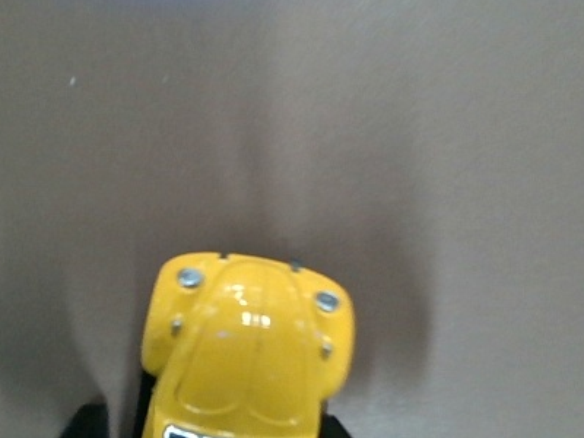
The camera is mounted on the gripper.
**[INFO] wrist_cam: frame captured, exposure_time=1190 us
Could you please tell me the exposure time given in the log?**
1190 us

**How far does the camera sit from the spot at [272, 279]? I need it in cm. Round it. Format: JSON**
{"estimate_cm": 12}

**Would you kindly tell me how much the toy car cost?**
I'm afraid the photo can't tell me what the toy car cost.

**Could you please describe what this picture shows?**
A shiny yellow toy car, partly cut off by the bottom of the frame, sits on a plain greyish-brown surface.

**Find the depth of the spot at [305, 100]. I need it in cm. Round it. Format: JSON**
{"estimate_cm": 13}

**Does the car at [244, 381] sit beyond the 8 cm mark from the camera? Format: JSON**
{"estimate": true}

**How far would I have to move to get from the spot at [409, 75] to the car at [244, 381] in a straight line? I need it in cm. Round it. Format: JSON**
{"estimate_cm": 8}

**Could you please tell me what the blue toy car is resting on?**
The toy car is yellow, on a plain greyish surface.

